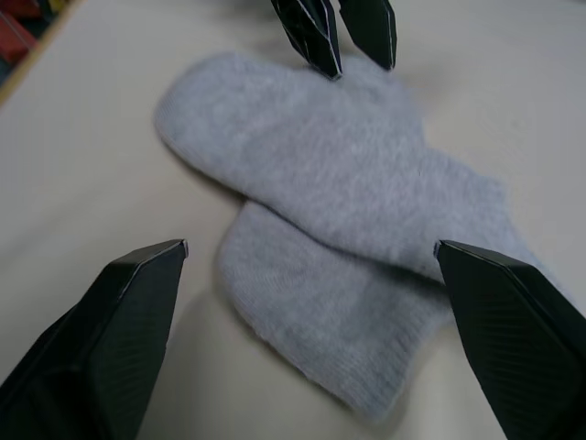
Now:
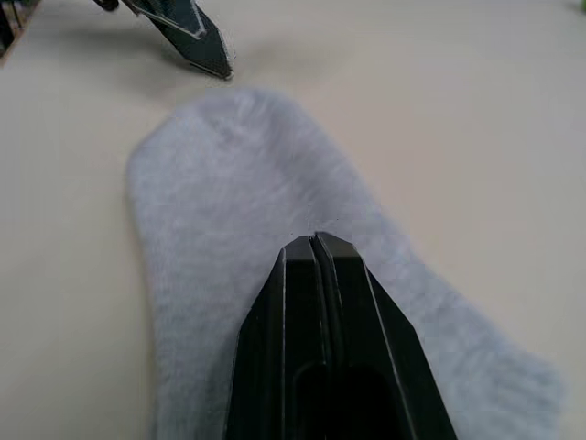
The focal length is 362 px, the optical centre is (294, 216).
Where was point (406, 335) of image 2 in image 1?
on the gripper
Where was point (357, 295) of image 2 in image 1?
on the gripper
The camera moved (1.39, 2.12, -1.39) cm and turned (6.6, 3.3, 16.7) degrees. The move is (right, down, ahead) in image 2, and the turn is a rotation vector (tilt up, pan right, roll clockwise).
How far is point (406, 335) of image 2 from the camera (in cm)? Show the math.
Same point in image 1: it moves with the camera, so can't triangulate
Depth ≈ 6.2 cm
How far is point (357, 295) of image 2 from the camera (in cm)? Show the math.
Same point in image 1: it moves with the camera, so can't triangulate
Depth ≈ 6.6 cm
